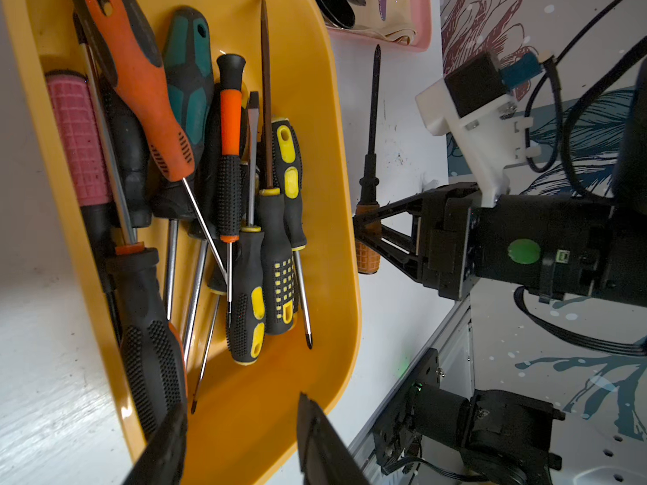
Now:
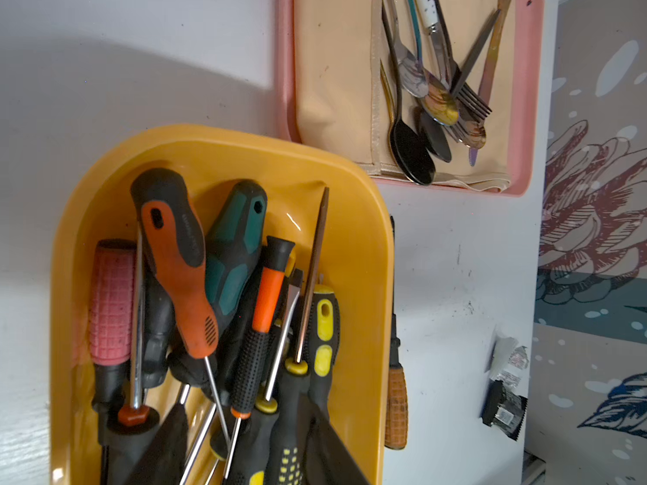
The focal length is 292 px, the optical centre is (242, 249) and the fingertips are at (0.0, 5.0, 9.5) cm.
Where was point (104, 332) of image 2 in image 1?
[77, 168]
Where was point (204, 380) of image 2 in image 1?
[189, 210]
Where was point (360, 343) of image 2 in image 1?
[320, 167]
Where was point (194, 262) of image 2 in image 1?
[154, 60]
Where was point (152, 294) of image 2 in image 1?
[117, 126]
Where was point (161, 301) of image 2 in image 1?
[129, 133]
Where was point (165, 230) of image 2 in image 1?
[115, 14]
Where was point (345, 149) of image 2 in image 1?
out of view
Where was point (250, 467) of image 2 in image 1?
[249, 285]
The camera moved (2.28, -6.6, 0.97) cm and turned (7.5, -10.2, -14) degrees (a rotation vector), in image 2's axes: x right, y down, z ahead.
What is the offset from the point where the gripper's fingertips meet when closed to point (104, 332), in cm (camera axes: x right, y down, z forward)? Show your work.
Match in image 1: (77, 168)
Lens distortion: small
Corrected for the turn = (77, 168) rotated by (-7.5, 10.2, 14) degrees = (160, 185)
Parallax in y = 185 − 332 = -147 px
Pixels from centre = 185 − 249 = -64 px
Depth = (focal length × move down − pixels from centre × move ahead) / parallax = (292 × (-6.6) − (-64) × 0.97) / (-147) = (-1927.2 − (-62.08)) / (-147) = -1865.12 / (-147) = 12.7 cm
Right of the camera ≈ -6.0 cm
Down from the camera ≈ 3.4 cm
From the fingertips = (right, down, depth) − fingertips = (-6.0, 3.4, 12.7) − (0.0, 5.0, 9.5) = (-6.0, -1.6, 3.2) cm
Would the fingertips close on that exact spot? no
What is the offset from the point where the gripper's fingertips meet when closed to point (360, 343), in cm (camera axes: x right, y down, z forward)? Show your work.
Match in image 1: (320, 167)
Lens distortion: small, but non-square pixels can throw off triangulation
Depth ≈ 17.1 cm
Right of the camera ≈ 6.9 cm
Down from the camera ≈ 5.2 cm
From the fingertips = (right, down, depth) − fingertips = (6.9, 5.2, 17.1) − (0.0, 5.0, 9.5) = (6.9, 0.2, 7.6) cm
Would the fingertips close on that exact spot? no
